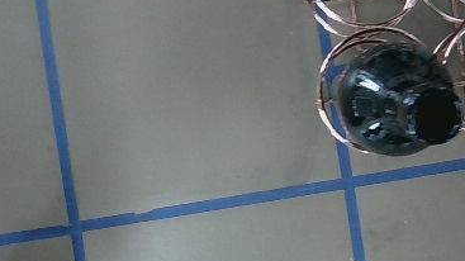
| the bottle at pixel 399,105 camera distance | 28.3 centimetres |
| the bottle at pixel 399,105 grasp width | 6.8 centimetres |
